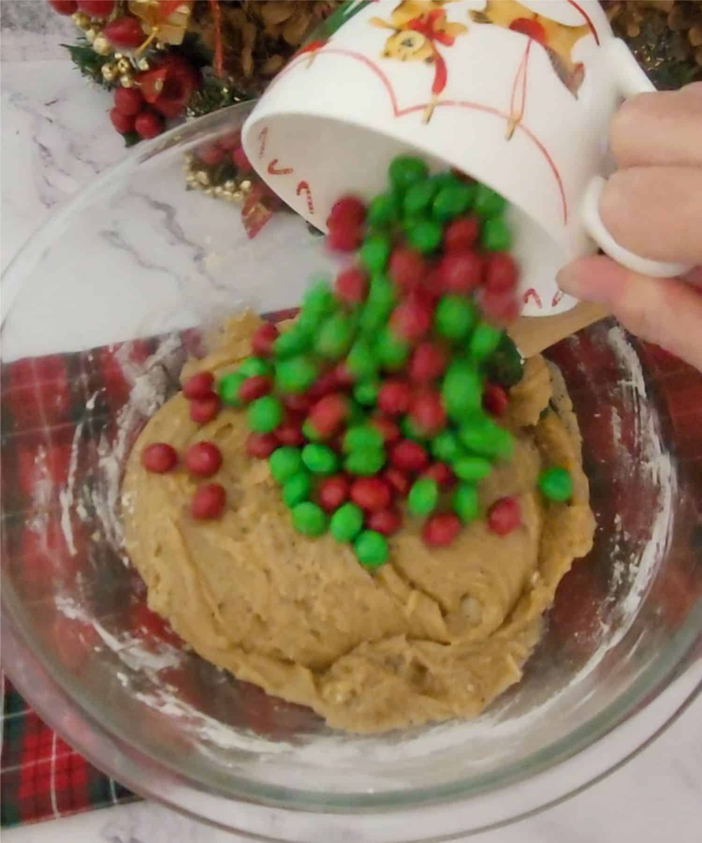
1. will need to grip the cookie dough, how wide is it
Approximately 15.7 centimeters.
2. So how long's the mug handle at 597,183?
around 6.6 centimeters
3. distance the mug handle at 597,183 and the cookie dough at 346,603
Roughly 18.2 centimeters.
